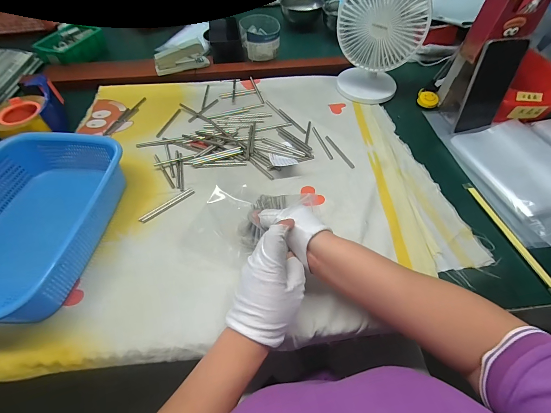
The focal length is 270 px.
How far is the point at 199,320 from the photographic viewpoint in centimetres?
34.2

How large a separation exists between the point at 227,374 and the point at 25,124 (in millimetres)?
560

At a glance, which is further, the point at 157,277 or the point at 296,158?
the point at 296,158

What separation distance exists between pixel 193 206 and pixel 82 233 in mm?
151

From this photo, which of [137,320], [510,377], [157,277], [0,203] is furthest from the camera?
[0,203]

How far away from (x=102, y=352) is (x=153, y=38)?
0.861 meters

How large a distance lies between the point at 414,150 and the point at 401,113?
0.379ft

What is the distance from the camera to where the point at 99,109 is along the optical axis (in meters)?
0.592

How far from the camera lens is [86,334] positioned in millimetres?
333

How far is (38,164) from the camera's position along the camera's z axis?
449mm

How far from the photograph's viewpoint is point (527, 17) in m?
0.432

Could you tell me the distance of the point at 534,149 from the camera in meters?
0.500

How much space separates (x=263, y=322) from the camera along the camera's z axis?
272mm

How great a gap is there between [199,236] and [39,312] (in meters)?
0.204

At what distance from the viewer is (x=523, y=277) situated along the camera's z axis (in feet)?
1.248

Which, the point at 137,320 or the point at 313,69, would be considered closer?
the point at 137,320

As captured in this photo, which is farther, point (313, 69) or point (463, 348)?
point (313, 69)

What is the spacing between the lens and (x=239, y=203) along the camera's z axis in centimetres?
43.0

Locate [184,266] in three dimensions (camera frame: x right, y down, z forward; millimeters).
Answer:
(-126, 83, 380)

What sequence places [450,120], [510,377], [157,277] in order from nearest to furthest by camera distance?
1. [510,377]
2. [157,277]
3. [450,120]

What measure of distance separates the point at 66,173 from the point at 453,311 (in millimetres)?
588

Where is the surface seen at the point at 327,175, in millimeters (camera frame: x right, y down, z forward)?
(92, -56, 488)

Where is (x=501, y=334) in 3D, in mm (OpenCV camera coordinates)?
(205, 116, 251)
